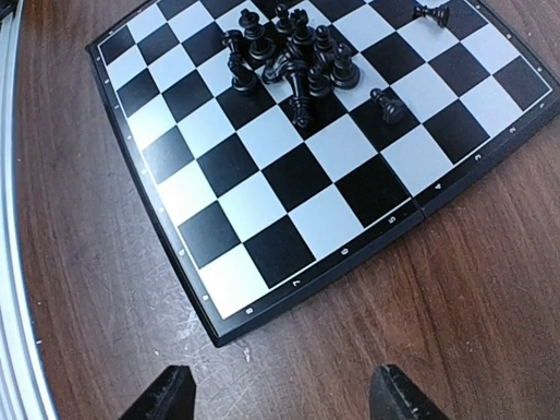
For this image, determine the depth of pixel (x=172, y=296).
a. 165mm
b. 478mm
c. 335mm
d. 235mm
d. 235mm
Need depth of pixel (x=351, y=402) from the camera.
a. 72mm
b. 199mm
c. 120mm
b. 199mm
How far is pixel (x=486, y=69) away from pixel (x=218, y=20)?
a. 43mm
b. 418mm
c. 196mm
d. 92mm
c. 196mm
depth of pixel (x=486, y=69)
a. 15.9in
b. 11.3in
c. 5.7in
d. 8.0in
d. 8.0in
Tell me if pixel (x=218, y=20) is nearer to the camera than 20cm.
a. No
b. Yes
a. No
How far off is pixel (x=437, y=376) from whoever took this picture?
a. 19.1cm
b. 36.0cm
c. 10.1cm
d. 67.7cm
a. 19.1cm
